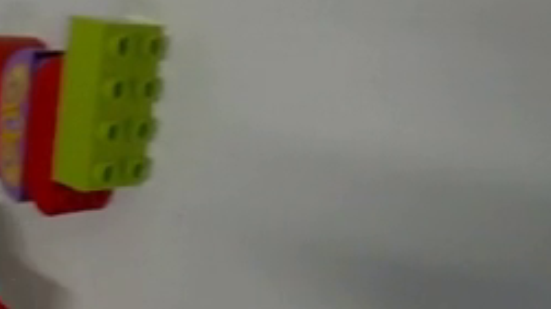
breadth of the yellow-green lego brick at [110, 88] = 4 centimetres
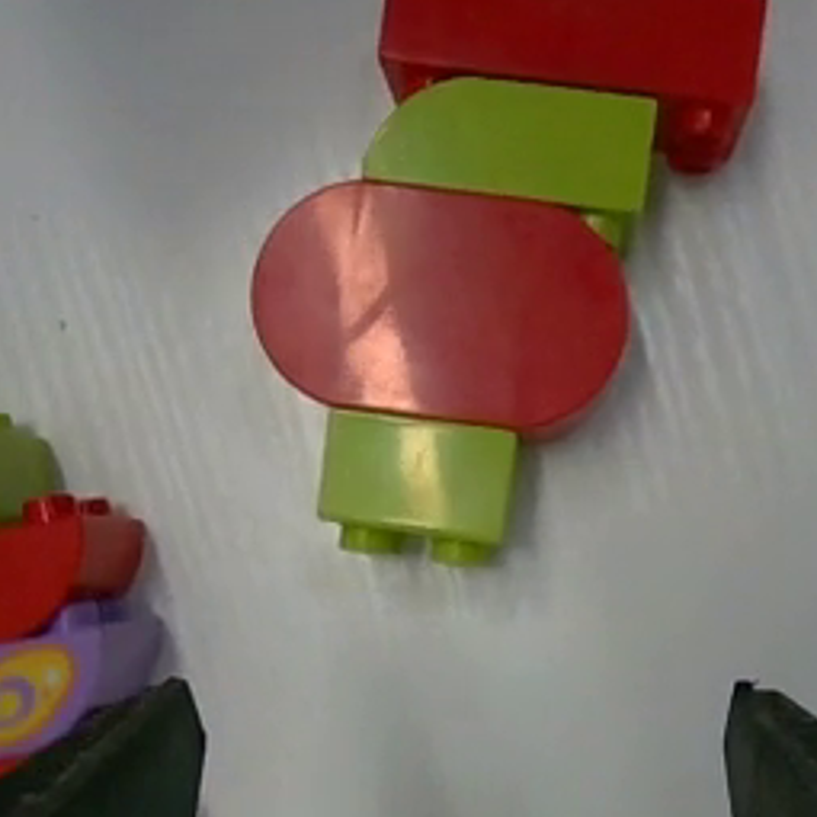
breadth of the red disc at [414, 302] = 4 centimetres
